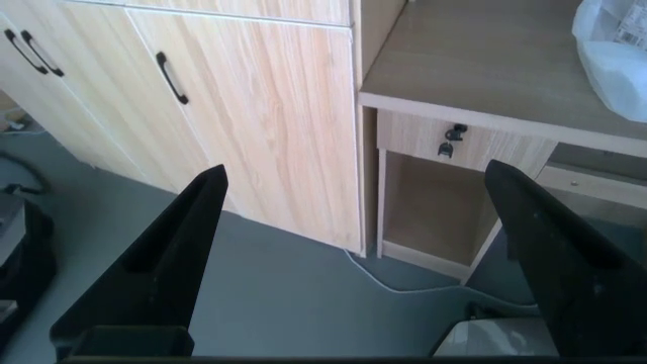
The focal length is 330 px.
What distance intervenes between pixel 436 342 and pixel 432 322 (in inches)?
1.91

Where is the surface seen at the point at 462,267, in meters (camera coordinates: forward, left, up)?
(0.847, -0.357, -0.204)

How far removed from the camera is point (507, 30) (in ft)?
1.785

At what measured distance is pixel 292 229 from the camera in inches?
35.05

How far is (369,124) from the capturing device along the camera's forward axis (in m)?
0.555

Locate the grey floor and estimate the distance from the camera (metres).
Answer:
(293, 293), 0.917 metres

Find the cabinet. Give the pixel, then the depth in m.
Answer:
[283,111], 0.551 m

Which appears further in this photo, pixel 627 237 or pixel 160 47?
pixel 627 237

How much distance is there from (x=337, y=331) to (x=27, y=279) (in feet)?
2.657

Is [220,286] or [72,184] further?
[72,184]

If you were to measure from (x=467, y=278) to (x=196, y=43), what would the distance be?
0.827 metres

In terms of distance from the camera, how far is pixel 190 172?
842 millimetres

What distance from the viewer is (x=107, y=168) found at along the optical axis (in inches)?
40.76

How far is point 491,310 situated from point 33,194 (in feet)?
5.004

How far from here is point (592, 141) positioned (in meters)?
0.428

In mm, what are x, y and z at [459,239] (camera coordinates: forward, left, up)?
(870, -358, -134)

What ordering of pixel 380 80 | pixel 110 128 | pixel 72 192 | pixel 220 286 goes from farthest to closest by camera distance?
pixel 72 192, pixel 220 286, pixel 110 128, pixel 380 80

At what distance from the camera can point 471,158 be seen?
1.732 feet

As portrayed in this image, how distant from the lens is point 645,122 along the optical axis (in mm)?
417
